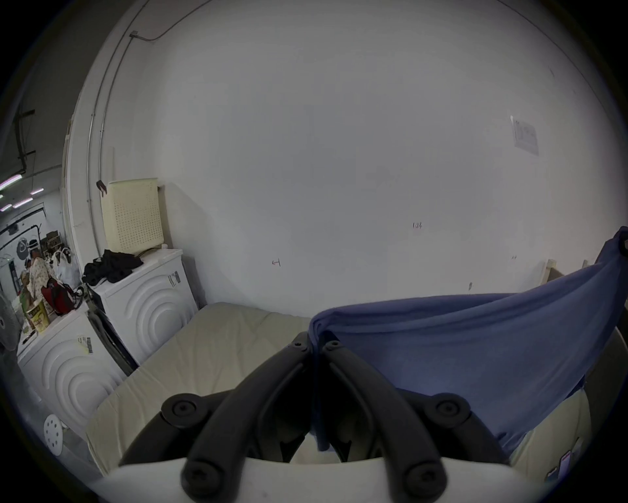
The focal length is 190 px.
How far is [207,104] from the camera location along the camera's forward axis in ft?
2.362

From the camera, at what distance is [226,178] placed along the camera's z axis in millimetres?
839

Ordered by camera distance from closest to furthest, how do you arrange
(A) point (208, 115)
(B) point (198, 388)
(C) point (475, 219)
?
(B) point (198, 388) < (C) point (475, 219) < (A) point (208, 115)

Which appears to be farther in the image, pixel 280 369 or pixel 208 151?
pixel 208 151

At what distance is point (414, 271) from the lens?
748mm

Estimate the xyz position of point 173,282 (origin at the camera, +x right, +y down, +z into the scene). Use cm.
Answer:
(-81.3, 17.7, 87.2)

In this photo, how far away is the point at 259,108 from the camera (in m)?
0.681

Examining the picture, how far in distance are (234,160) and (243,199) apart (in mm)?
207

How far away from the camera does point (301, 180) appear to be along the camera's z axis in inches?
29.67

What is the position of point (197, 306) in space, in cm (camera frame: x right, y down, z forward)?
(-84.5, 39.1, 113.8)

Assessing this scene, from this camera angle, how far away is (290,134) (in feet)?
2.291

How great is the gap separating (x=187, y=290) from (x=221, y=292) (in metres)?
0.229

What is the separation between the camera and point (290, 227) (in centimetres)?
83.5

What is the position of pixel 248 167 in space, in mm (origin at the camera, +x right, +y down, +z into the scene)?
(-311, -402, 793)

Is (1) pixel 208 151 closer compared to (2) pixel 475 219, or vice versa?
(2) pixel 475 219

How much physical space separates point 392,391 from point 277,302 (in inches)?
39.11

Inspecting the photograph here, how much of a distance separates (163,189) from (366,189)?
52.07 inches

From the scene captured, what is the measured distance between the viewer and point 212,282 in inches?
43.37

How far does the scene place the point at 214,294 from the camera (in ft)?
3.723

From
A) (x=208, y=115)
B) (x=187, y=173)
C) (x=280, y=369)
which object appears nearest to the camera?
(x=280, y=369)

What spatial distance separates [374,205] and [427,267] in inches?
14.40

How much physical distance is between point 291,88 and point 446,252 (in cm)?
100.6
